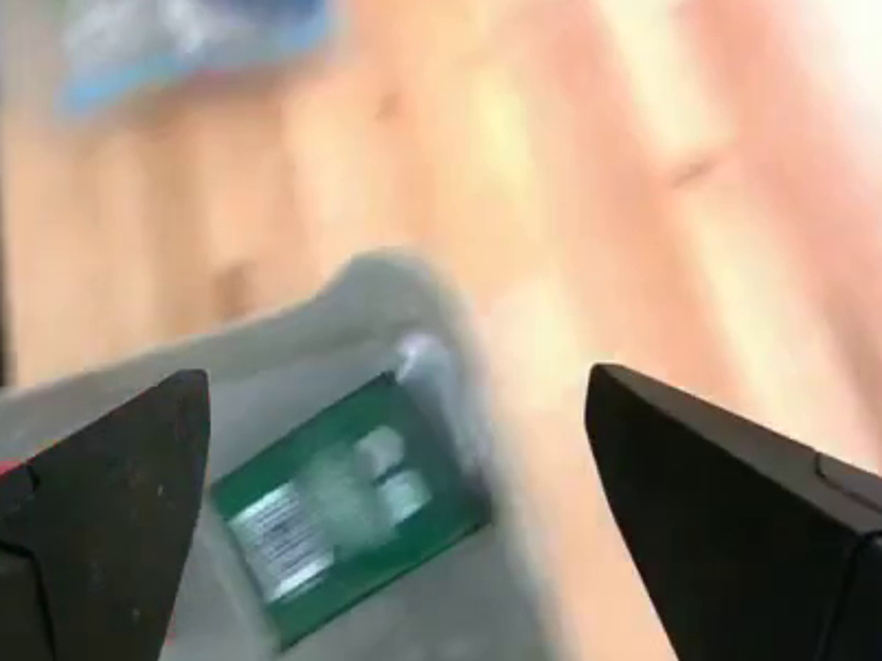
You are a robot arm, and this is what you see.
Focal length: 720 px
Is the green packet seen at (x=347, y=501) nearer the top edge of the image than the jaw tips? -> no
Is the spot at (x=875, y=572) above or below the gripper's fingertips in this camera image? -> below
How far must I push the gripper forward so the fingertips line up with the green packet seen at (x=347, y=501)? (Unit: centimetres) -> 9.5 cm
